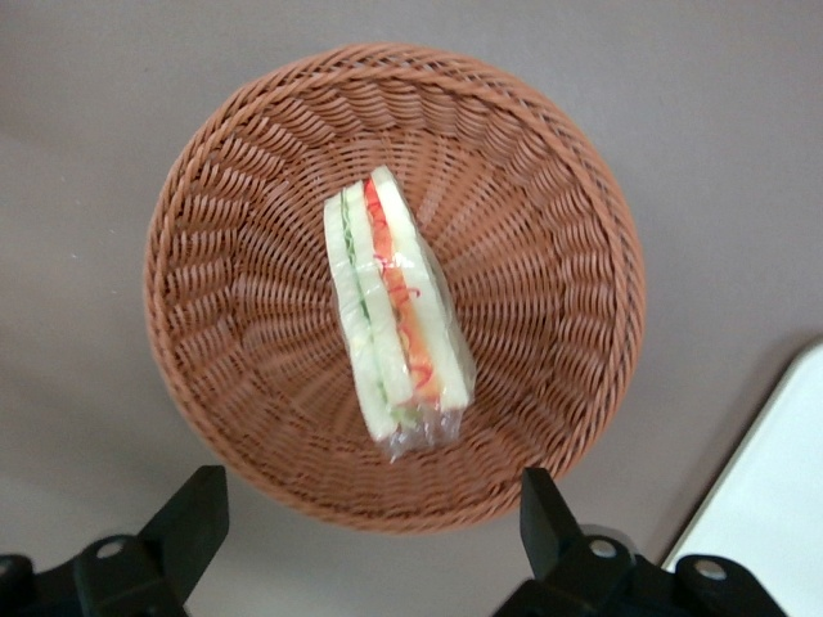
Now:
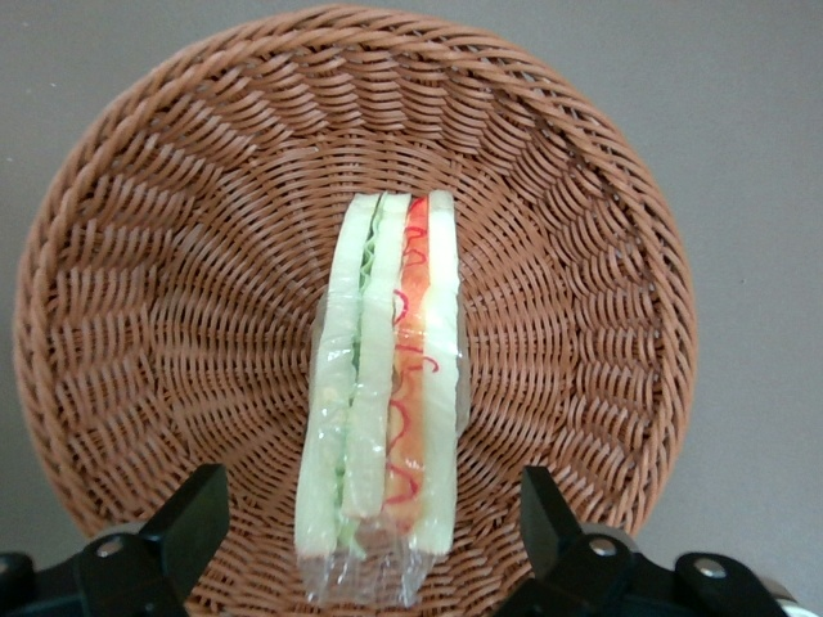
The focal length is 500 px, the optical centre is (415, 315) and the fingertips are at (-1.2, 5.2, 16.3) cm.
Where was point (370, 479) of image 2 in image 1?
[399, 380]
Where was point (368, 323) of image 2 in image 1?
[364, 285]
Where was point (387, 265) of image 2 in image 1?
[363, 240]
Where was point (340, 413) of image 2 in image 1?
[366, 349]
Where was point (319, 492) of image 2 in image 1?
[373, 401]
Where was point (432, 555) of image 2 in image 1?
[457, 410]
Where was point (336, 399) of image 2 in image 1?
[361, 342]
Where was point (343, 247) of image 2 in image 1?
[330, 242]
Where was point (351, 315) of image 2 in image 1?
[352, 285]
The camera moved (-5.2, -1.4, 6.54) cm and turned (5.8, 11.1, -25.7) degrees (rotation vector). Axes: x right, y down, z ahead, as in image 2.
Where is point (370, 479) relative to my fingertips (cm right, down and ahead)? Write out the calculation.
In image 1: (399, 380)
Lens distortion: small
With the camera's turn undone = (399, 380) rotated by (-5.8, -11.1, 25.7) degrees = (262, 397)
Parallax in x = 262 - 370 = -108 px
Pixels from centre = 262 - 415 = -153 px
Depth = (focal length * move right - pixels from centre * move ahead) / parallax = (500 * (-5.2) - (-153) * 6.54) / (-108) = (-2600 - (-1000.62)) / (-108) = -1599.38 / (-108) = 14.8 cm
Right of the camera = (x - centre x) * depth / focal length = (370 - 415) * 14.8 / 500 = -1.3 cm
Down from the camera = (y - centre y) * depth / focal length = (479 - 315) * 14.8 / 500 = 4.9 cm
Offset = (right, down, depth) - fingertips = (-1.3, 4.9, 14.8) - (-1.2, 5.2, 16.3) = (-0.1, -0.3, -1.5) cm
Between the fingers? yes
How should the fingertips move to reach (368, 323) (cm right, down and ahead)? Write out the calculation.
In image 1: (364, 285)
Lens distortion: small
With the camera's turn undone = (364, 285) rotated by (-5.8, -11.1, 25.7) degrees = (274, 292)
Parallax in x = 274 - 368 = -94 px
Pixels from centre = 274 - 415 = -141 px
Depth = (focal length * move right - pixels from centre * move ahead) / parallax = (500 * (-5.2) - (-141) * 6.54) / (-94) = (-2600 - (-922.14)) / (-94) = -1677.86 / (-94) = 17.8 cm
Right of the camera = (x - centre x) * depth / focal length = (368 - 415) * 17.8 / 500 = -1.7 cm
Down from the camera = (y - centre y) * depth / focal length = (323 - 315) * 17.8 / 500 = 0.3 cm
Offset = (right, down, depth) - fingertips = (-1.7, 0.3, 17.8) - (-1.2, 5.2, 16.3) = (-0.5, -4.9, 1.5) cm
Between the fingers? no
